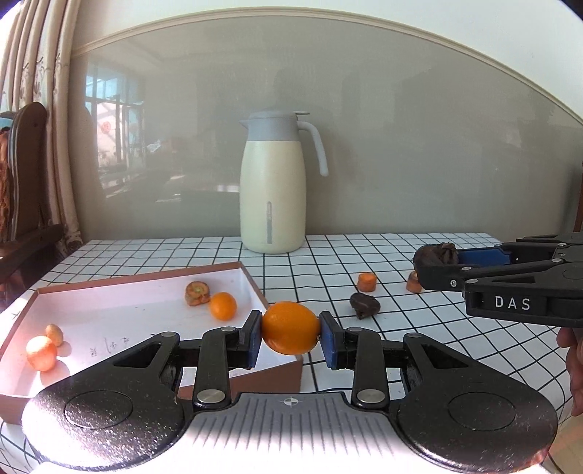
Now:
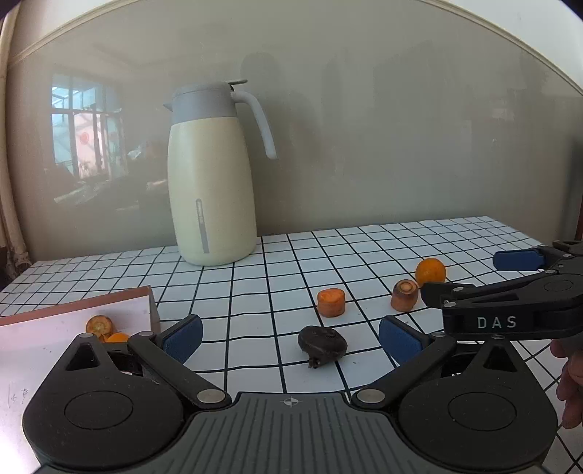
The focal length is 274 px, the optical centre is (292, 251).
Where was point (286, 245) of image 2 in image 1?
[326, 243]
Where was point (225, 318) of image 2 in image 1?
[292, 289]
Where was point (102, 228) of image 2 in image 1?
[163, 216]
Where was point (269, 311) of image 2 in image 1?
[323, 286]
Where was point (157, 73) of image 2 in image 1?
[226, 90]
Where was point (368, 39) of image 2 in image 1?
[400, 80]
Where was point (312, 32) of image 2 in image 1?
[357, 71]
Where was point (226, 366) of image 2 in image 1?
hidden
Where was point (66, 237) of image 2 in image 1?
[125, 221]
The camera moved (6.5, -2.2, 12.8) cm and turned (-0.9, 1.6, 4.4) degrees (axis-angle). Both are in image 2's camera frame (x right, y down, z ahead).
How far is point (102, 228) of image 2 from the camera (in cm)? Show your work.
Match in image 1: (163, 216)
Lens distortion: too large to triangulate
Estimated depth ~ 47.9 cm
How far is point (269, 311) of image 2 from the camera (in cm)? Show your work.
Match in image 1: (323, 286)
Lens distortion: small
Without the rotation = (323, 286) rotated by (0.9, -1.6, -4.4) degrees = (318, 279)
Parallax in x = 318 - 269 = 49 px
Pixels from centre = 318 - 292 = 26 px
Depth = (focal length * move right - pixels from centre * move ahead) / parallax = (274 * 6.5 - 26 * 12.8) / 49 = (1781 - 332.8) / 49 = 1448.2 / 49 = 29.6 cm
